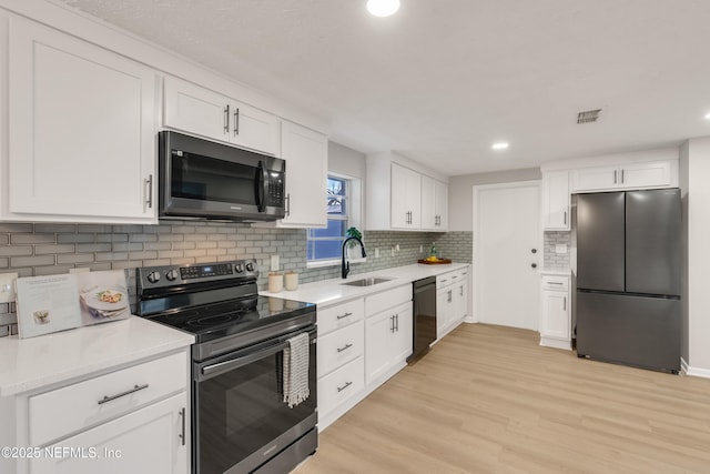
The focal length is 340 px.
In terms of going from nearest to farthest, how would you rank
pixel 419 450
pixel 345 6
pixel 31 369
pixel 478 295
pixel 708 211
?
1. pixel 31 369
2. pixel 345 6
3. pixel 419 450
4. pixel 708 211
5. pixel 478 295

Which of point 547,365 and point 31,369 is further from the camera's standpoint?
point 547,365

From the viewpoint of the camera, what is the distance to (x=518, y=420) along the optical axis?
8.22 ft

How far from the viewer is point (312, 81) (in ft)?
6.83

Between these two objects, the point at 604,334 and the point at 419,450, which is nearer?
the point at 419,450

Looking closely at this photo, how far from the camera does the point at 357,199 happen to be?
3859 mm

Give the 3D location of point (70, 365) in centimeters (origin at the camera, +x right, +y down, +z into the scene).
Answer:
(-95, 43, 112)

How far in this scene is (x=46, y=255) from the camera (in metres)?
1.59

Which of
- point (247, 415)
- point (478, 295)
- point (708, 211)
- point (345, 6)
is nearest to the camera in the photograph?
point (345, 6)

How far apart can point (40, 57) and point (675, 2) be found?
254 centimetres

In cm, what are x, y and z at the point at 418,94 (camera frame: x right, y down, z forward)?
(43, -96, 228)

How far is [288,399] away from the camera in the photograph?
1905mm

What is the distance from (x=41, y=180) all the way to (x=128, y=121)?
1.44 feet

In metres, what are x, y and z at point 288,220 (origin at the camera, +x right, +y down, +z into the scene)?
(-0.48, -0.12, 2.46)

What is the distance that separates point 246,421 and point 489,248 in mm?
4422

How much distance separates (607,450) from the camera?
216 cm

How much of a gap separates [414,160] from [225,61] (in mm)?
2828

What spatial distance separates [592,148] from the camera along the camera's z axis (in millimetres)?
3605

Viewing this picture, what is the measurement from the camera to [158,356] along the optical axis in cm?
135

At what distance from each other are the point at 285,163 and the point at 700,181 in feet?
12.9

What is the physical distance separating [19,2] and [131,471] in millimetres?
1812

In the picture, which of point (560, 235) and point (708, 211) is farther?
point (560, 235)

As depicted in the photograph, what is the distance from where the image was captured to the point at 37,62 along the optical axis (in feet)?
4.31
